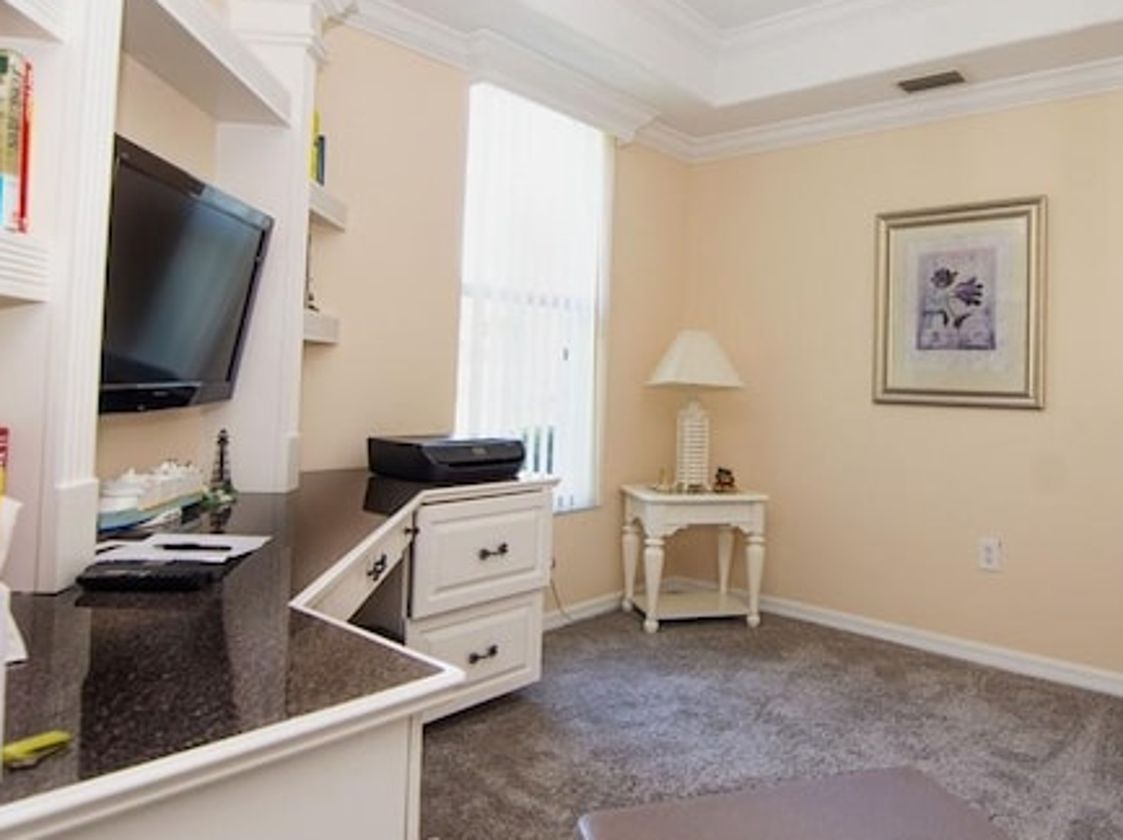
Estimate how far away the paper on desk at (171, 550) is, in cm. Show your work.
Endpoints: (99, 546), (264, 546)
Actual size ≈ 28.5 cm
Apparent size = 264 − 99 = 165 px
Focal length ≈ 800 px
Depth = focal length × actual size / apparent size = 800 × 28.5 / 165 = 138.2 cm
